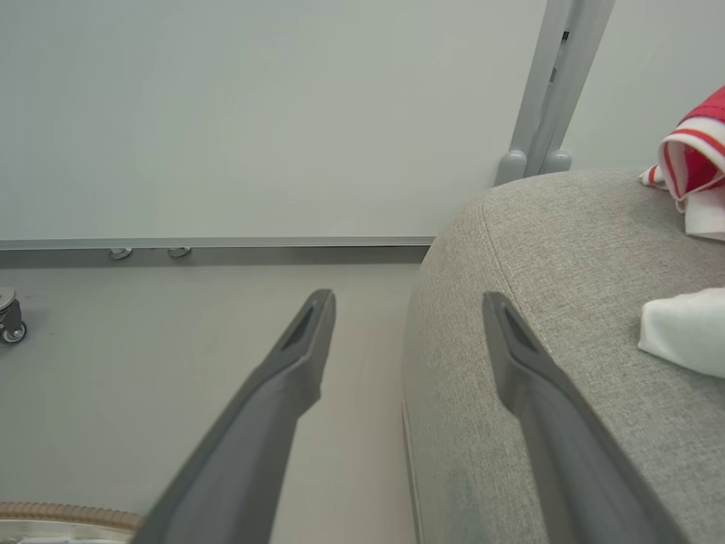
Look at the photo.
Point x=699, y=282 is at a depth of 16.1 cm.
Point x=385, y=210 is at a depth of 59.1 cm.
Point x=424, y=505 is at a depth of 26.2 cm.
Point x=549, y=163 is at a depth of 52.5 cm.
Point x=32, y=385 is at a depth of 52.5 cm.
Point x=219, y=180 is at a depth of 55.3 cm.
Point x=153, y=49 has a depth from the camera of 43.4 cm.
